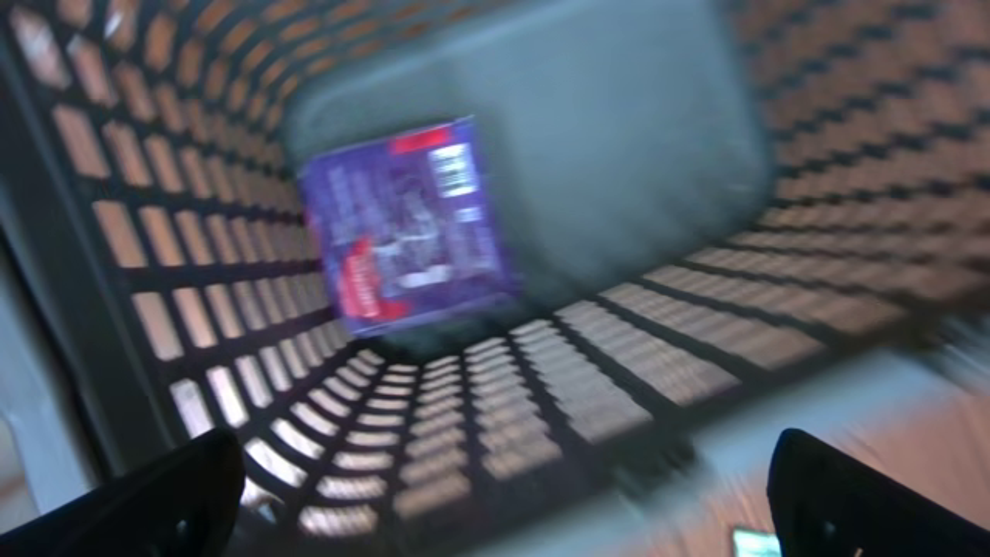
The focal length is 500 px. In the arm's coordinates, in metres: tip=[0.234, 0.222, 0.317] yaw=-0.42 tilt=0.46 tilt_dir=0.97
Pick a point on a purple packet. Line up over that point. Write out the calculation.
Purple packet: at (393, 187)
Going straight down, the gripper lands at: (461, 321)
Error right in the image ~ -0.047 m
Error up in the image ~ 0.091 m
Image right, in the arm's axes = (cos(yaw), sin(yaw)) = (cos(-0.42), sin(-0.42)) = (0.913, -0.408)
Image up, in the arm's axes = (-sin(yaw), cos(yaw)) = (0.408, 0.913)
Move = error right * image right + error up * image up = -0.047 * (0.913, -0.408) + 0.091 * (0.408, 0.913) = (-0.006, 0.102) m
New position = tip + move = (0.234, 0.222) + (-0.006, 0.102) = (0.228, 0.324) m
Distance to move = sqrt((-0.006)**2 + 0.102**2) = 0.102 m
Lined up before moving (within 0.02 m)? 0.102 >= 0.02, so no
